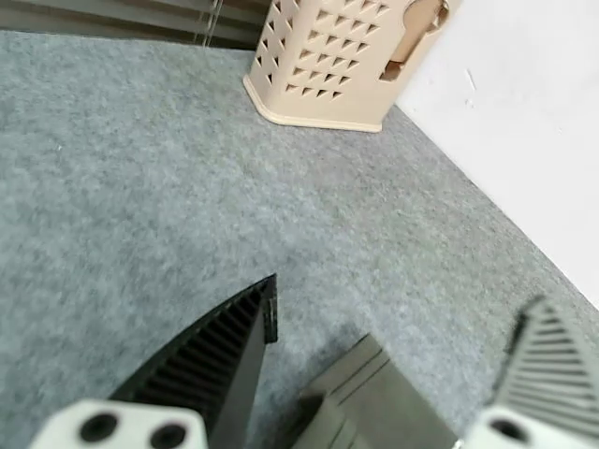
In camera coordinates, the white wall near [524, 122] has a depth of 16.0in.
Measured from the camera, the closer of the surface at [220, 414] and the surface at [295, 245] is the surface at [220, 414].
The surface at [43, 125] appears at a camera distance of 9.8in.
